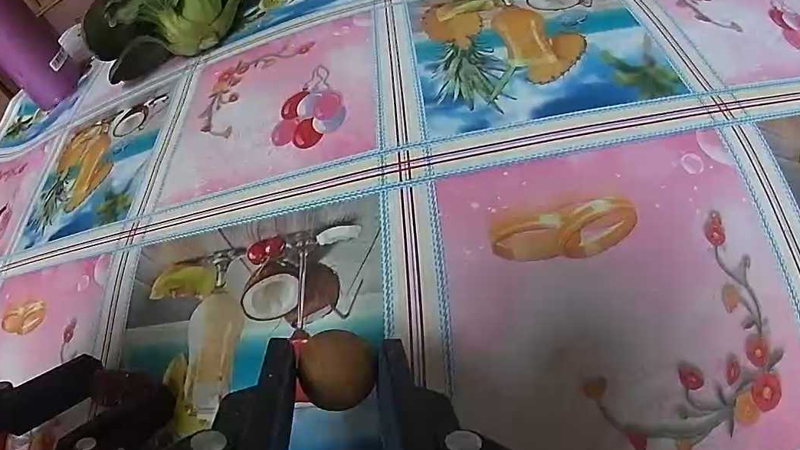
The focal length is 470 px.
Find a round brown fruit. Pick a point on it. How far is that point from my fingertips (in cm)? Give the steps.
Where the fingertips would meet: pixel (339, 360), depth ~ 12.9 cm
Round brown fruit: pixel (336, 383), depth ~ 10.9 cm
Forward = object depth - fingertip depth = 10.9 - 12.9 = -2.0 cm
Right of the fingertips ~ -0.1 cm
Down from the fingertips ~ 0.0 cm
Total distance = sqrt(forward**2 + right**2 + down**2) = sqrt((-2.0)**2 + (-0.1)**2 + 0.0**2) = 2.0 cm
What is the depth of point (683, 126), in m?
0.15
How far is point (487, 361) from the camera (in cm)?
13.7
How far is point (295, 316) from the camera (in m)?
0.17
